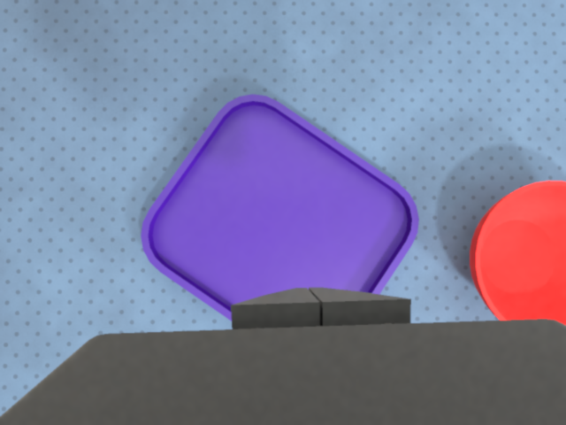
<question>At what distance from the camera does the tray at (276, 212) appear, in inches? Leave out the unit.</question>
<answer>9.5</answer>
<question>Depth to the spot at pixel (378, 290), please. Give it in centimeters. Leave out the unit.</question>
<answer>23.1</answer>
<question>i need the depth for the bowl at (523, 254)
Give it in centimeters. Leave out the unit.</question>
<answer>24.2</answer>
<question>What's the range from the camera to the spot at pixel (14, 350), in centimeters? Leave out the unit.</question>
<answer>23.5</answer>
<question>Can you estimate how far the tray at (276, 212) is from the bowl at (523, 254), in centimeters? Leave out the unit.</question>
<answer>19.2</answer>
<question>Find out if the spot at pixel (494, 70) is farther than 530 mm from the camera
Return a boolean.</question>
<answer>false</answer>
